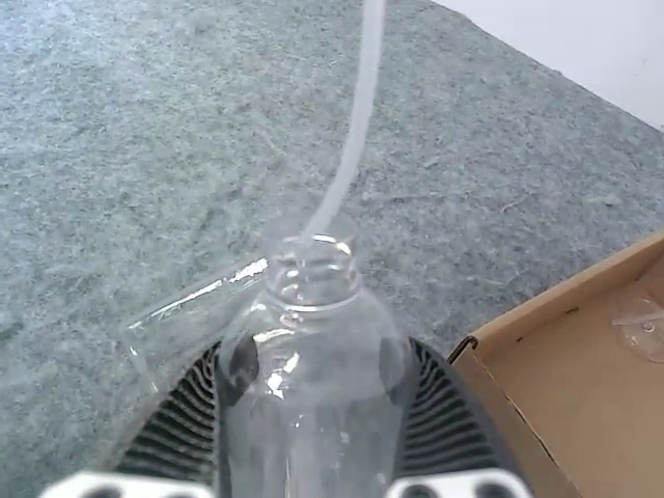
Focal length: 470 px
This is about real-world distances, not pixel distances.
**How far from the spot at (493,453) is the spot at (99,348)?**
20.8 centimeters.

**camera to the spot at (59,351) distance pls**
23.0 centimeters.

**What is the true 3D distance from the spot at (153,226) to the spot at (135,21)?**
20.2 centimeters.

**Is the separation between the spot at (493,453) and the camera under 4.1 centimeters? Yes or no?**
No.

